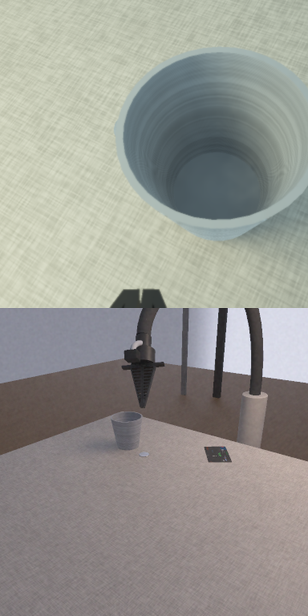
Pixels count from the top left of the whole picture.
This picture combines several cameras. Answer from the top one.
### What left/right and up/down correction puts the cup at <219, 140> dead ahead of the jaws?
36 mm right, 39 mm up

### Going 78 mm along the direction the fingers point: short of the cup at <219, 140> still? Write 1 for yes and 0 for no.
1

